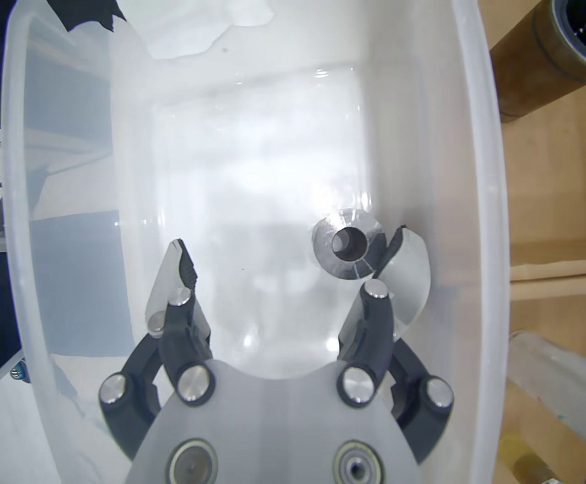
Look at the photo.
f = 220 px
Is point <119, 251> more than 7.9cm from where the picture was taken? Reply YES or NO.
YES
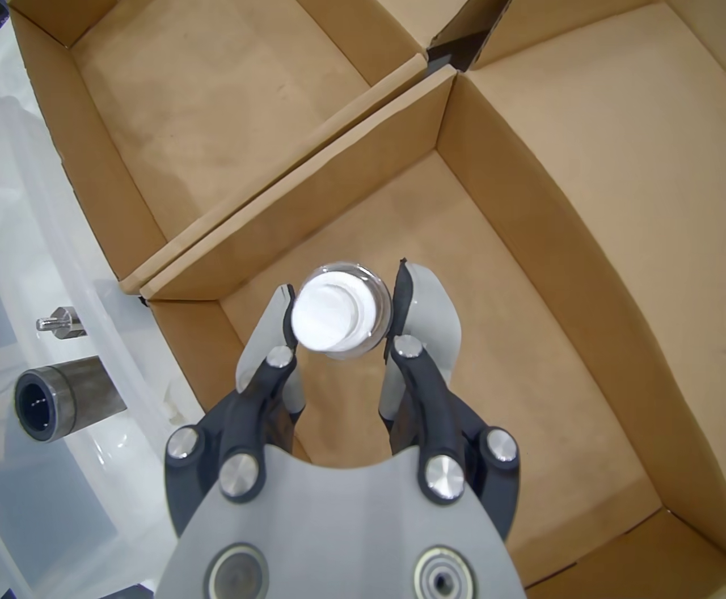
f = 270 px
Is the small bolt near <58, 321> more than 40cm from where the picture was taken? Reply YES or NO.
NO
